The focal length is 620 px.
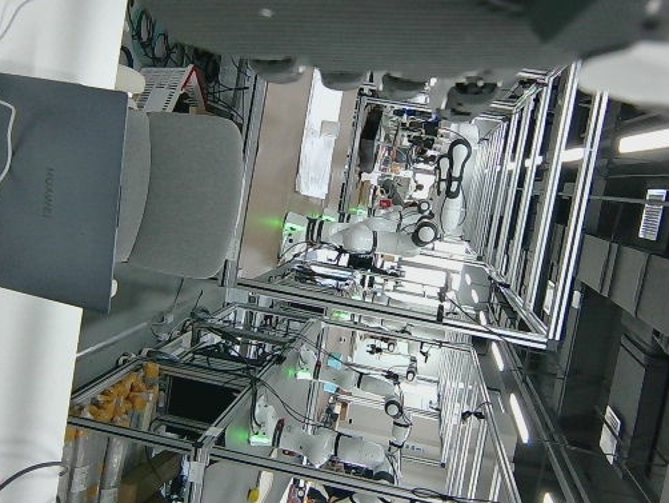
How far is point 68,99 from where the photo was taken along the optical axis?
0.867 m

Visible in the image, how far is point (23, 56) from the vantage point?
0.899m

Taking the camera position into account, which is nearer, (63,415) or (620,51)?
(620,51)

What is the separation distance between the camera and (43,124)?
2.870ft

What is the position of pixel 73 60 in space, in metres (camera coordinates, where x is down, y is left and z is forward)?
(-0.305, 0.417, 0.980)

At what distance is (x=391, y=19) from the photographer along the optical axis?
0.100 m

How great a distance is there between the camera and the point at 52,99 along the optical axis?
0.869 meters

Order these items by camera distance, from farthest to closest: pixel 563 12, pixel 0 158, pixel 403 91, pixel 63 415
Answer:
pixel 63 415 → pixel 0 158 → pixel 403 91 → pixel 563 12

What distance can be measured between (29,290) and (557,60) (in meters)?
0.946

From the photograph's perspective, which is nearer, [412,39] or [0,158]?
[412,39]

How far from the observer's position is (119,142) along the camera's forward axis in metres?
0.866

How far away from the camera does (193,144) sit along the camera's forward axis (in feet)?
4.093

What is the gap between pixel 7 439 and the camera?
101.3cm

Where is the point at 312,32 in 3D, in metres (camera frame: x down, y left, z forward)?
(-0.038, 0.004, 0.106)

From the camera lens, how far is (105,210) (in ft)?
2.883

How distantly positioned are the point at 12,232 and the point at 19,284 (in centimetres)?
7.7

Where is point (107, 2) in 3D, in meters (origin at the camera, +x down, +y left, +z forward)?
(-0.419, 0.382, 1.022)

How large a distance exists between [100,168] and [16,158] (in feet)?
0.413

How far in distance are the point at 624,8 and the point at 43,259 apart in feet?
3.082

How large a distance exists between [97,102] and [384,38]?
849 millimetres

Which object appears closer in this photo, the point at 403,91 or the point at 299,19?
the point at 299,19

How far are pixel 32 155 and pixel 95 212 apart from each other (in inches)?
4.82

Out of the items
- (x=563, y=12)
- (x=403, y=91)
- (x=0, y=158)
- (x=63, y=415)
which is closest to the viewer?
(x=563, y=12)
